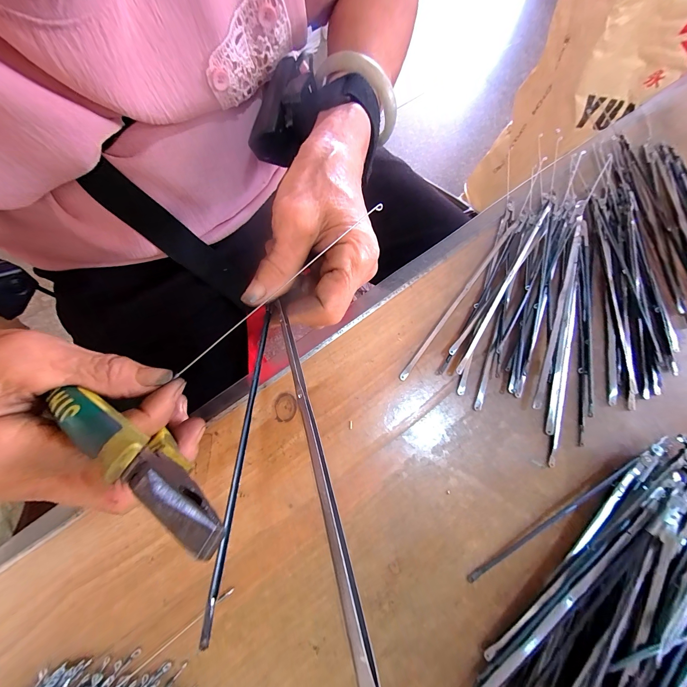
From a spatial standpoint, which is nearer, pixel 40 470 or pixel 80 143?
pixel 40 470

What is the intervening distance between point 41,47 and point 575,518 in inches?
15.92

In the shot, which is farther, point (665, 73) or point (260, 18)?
point (665, 73)

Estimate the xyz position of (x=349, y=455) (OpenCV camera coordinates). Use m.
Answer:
(0.005, 0.080, 0.207)

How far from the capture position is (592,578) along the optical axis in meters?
0.175

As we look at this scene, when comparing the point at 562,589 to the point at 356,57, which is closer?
the point at 562,589

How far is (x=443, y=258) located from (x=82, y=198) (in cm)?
29.8

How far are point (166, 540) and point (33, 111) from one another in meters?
0.260

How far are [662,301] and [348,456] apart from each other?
0.964ft

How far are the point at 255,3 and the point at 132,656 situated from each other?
1.348 feet

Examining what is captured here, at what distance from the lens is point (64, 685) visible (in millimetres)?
161

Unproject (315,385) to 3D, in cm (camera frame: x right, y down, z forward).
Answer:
(-2.2, 3.2, 22.0)

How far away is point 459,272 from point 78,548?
34.0cm

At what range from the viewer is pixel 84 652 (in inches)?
6.67

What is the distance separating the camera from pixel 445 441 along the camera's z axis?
0.695 ft

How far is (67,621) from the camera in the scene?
0.573 feet

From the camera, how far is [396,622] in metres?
0.180

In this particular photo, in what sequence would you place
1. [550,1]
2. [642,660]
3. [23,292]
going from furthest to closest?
[550,1] → [23,292] → [642,660]

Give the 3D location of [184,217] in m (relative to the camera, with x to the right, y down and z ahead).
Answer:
(-0.142, -0.113, 0.258)

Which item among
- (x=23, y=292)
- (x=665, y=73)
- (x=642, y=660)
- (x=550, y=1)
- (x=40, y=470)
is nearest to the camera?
(x=40, y=470)

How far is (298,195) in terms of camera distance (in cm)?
16.3

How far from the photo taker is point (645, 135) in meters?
0.288

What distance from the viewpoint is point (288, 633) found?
17.6 centimetres
